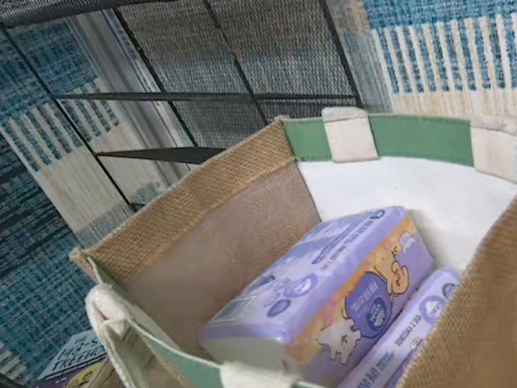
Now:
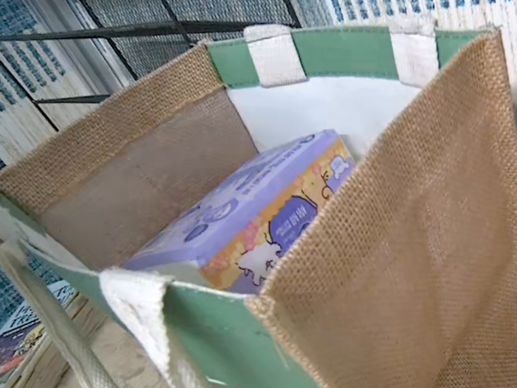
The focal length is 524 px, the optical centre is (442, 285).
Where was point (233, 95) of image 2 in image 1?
[304, 167]
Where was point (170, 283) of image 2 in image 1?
[296, 383]
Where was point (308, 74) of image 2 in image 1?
[380, 153]
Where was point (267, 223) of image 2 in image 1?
[343, 298]
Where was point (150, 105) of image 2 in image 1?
[228, 177]
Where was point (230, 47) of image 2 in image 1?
[306, 125]
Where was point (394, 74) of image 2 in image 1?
[469, 161]
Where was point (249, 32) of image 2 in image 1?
[327, 112]
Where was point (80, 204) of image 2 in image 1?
[162, 272]
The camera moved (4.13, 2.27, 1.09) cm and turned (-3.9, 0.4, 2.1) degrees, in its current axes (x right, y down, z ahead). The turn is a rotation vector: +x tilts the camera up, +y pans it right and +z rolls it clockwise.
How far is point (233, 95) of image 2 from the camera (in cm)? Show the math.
Match in image 1: (304, 167)
Lens distortion: small, but non-square pixels can throw off triangulation
Estimated depth ≈ 39.3 cm
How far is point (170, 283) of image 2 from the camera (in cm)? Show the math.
Match in image 1: (296, 383)
Lens distortion: small, but non-square pixels can throw off triangulation
Estimated depth ≈ 18.5 cm
